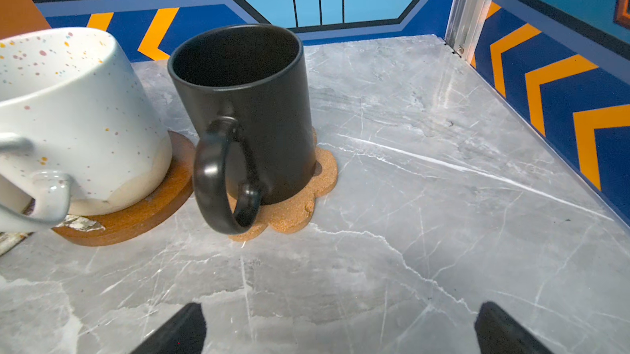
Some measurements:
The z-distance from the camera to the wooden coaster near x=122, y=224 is 19.3cm.
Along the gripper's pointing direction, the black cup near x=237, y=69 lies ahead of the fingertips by 15.5cm.
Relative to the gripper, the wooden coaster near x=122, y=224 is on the left.
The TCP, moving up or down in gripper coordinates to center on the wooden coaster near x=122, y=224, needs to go 3.7cm down.
